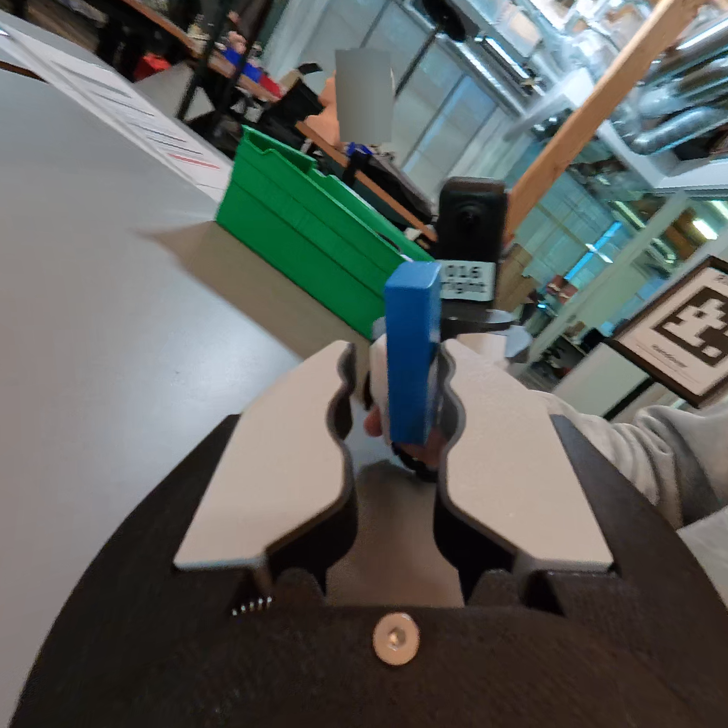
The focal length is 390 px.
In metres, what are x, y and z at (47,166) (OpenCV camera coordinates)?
(-0.239, -0.151, 0.331)

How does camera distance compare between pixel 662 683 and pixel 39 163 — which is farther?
pixel 39 163

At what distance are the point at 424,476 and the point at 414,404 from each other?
174 millimetres

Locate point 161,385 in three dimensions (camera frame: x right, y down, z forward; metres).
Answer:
(-0.106, 0.012, 0.221)

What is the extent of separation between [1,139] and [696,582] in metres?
0.46

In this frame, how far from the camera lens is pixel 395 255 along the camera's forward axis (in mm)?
409

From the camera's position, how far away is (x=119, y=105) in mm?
567

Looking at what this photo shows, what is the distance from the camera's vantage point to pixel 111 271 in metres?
0.27

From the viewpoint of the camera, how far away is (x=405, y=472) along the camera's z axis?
294 mm

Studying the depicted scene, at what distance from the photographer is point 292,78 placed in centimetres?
407.7

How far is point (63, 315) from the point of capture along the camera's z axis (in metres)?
0.22

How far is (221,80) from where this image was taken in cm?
345.8

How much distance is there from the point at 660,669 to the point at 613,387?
130.94 inches

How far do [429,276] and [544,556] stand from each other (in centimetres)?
8.9

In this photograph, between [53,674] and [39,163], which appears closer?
[53,674]

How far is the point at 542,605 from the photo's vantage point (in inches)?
2.31

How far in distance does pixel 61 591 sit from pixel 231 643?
0.380ft

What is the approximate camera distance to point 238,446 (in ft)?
0.29

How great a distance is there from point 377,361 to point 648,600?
5.45 inches

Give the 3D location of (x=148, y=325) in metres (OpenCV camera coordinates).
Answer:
(-0.128, -0.023, 0.253)
